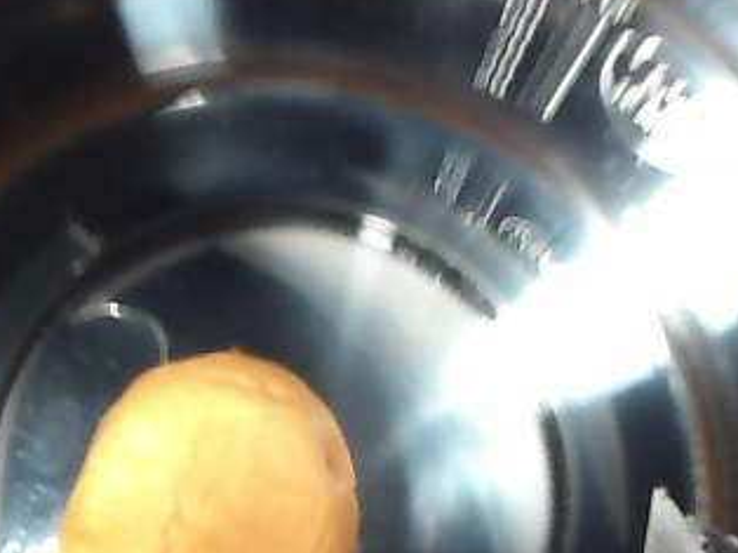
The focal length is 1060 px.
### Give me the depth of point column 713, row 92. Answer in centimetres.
18.7 cm

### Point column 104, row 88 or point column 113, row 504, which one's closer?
point column 113, row 504

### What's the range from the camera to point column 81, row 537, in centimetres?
18.2 cm

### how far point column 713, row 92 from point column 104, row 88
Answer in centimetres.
12.2 cm

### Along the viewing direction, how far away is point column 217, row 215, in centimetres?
26.5 cm

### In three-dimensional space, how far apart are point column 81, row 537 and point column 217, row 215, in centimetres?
10.4 cm

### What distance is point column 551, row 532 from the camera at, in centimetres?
25.1 cm

